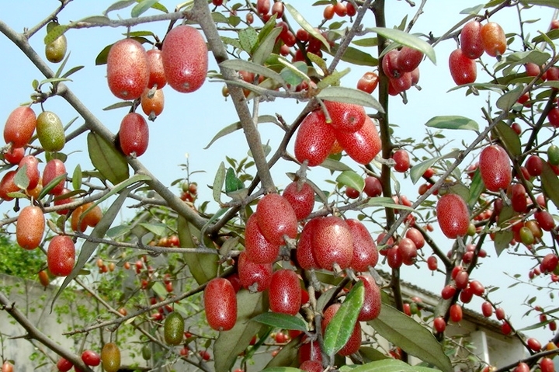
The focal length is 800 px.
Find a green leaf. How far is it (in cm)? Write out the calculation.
Location: (94, 240)
Endpoints: (50, 310), (128, 189)
Size in pixels = √((128 − 50)² + (310 − 189)²) = 144 px
Physical size ≈ 5.1 cm
Distance from the camera = focal length × physical size / size in pixels = 800 × 5.1 / 144 = 28.3 cm
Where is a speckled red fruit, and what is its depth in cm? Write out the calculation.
Location: (185, 58)
Endpoints: (182, 25), (187, 92)
Size in pixels = √((187 − 182)² + (92 − 25)²) = 67 px
Physical size ≈ 1.9 cm
Distance from the camera = focal length × physical size / size in pixels = 800 × 1.9 / 67 = 22.7 cm
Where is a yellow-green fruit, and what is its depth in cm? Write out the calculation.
Location: (50, 131)
Endpoints: (44, 111), (56, 151)
Size in pixels = √((56 − 44)² + (151 − 111)²) = 42 px
Physical size ≈ 1.5 cm
Distance from the camera = focal length × physical size / size in pixels = 800 × 1.5 / 42 = 28.6 cm
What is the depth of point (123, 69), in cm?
23.1
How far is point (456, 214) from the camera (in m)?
0.294
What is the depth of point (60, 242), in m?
0.296
